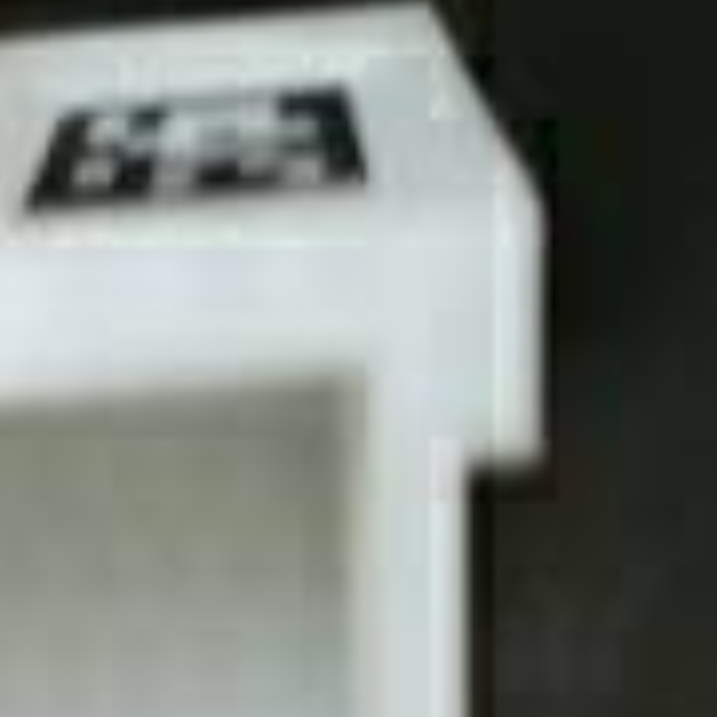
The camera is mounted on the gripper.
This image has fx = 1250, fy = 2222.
Operator: Answer this for the image: the spot at pixel x=521, y=306 closer to the camera than the spot at pixel x=346, y=625?
Robot: yes
Operator: What is the true 3D distance from the spot at pixel x=545, y=83 to the spot at pixel x=147, y=649?
Robot: approximately 4.5 cm
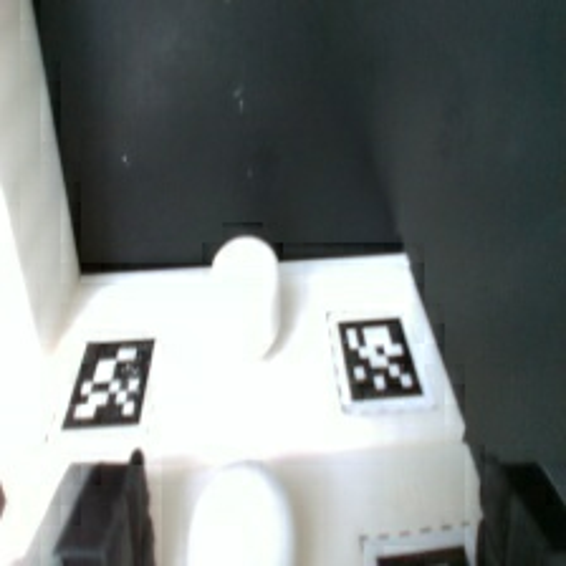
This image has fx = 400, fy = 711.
Operator: Answer this for the image: the spot at pixel x=468, y=344 closer to the camera than the spot at pixel x=122, y=117?
Robot: no
Operator: What is the true 3D distance from the spot at pixel x=531, y=387 to the spot at pixel x=352, y=210?
Robot: approximately 9.6 cm
